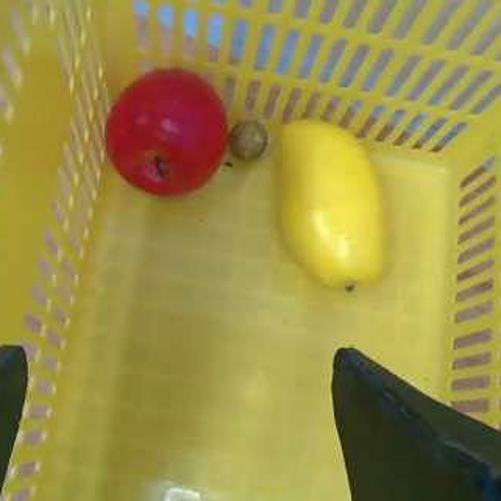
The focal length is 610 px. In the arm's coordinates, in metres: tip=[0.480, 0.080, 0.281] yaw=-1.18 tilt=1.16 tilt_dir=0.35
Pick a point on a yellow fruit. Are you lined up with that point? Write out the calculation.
Yellow fruit: pixel (333, 203)
Spot straight below the gripper: (148, 424)
Gap right in the image: about 0.108 m
Gap up in the image: about 0.132 m
Image right, in the arm's axes = (cos(yaw), sin(yaw)) = (cos(-1.18), sin(-1.18)) = (0.381, -0.925)
Image up, in the arm's axes = (-sin(yaw), cos(yaw)) = (0.925, 0.381)
Move = gap right * image right + gap up * image up = 0.108 * (0.381, -0.925) + 0.132 * (0.925, 0.381) = (0.163, -0.050) m
Goal = tip + move = (0.480, 0.080) + (0.163, -0.050) = (0.643, 0.030) m
Distance to move = sqrt(0.163^2 + (-0.050)^2) = 0.170 m
Lined up (within 0.02 m)? 0.170 >= 0.02, so no
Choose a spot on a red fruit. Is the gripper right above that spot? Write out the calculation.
Red fruit: pixel (167, 131)
Spot straight below the gripper: (148, 424)
Gap right in the image: about 0.004 m
Gap up in the image: about 0.166 m
Image right, in the arm's axes = (cos(yaw), sin(yaw)) = (cos(-1.18), sin(-1.18)) = (0.381, -0.925)
Image up, in the arm's axes = (-sin(yaw), cos(yaw)) = (0.925, 0.381)
Move = gap right * image right + gap up * image up = 0.004 * (0.381, -0.925) + 0.166 * (0.925, 0.381) = (0.155, 0.060) m
Goal = tip + move = (0.480, 0.080) + (0.155, 0.060) = (0.635, 0.140) m
Distance to move = sqrt(0.155^2 + 0.060^2) = 0.166 m
Lined up (within 0.02 m)? 0.166 >= 0.02, so no
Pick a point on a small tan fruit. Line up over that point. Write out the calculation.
Small tan fruit: pixel (247, 141)
Spot straight below the gripper: (148, 424)
Gap right in the image: about 0.061 m
Gap up in the image: about 0.191 m
Image right, in the arm's axes = (cos(yaw), sin(yaw)) = (cos(-1.18), sin(-1.18)) = (0.381, -0.925)
Image up, in the arm's axes = (-sin(yaw), cos(yaw)) = (0.925, 0.381)
Move = gap right * image right + gap up * image up = 0.061 * (0.381, -0.925) + 0.191 * (0.925, 0.381) = (0.200, 0.016) m
Goal = tip + move = (0.480, 0.080) + (0.200, 0.016) = (0.680, 0.096) m
Distance to move = sqrt(0.200^2 + 0.016^2) = 0.201 m
Lined up before moving (within 0.02 m)? 0.201 >= 0.02, so no
